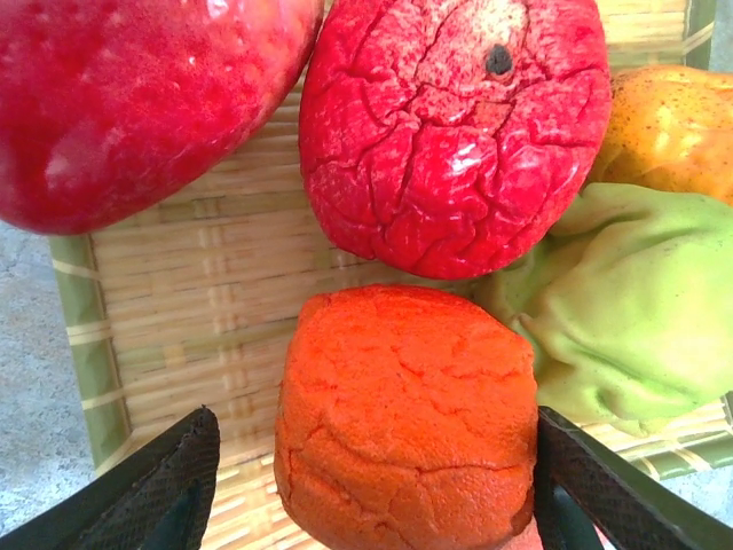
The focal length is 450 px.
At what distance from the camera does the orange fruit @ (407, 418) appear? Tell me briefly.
Relative to the camera, the orange fruit @ (407, 418) sits at a depth of 3.1 in.
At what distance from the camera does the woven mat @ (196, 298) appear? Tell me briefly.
Relative to the camera, the woven mat @ (196, 298) sits at a depth of 4.5 in.
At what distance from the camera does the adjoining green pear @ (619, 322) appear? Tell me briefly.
Relative to the camera, the adjoining green pear @ (619, 322) sits at a depth of 3.6 in.
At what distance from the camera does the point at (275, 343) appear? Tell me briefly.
Relative to the camera, the point at (275, 343) sits at a depth of 4.8 in.
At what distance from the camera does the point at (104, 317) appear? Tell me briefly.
Relative to the camera, the point at (104, 317) sits at a depth of 4.1 in.
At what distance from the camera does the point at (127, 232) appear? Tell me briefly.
Relative to the camera, the point at (127, 232) sits at a depth of 4.2 in.
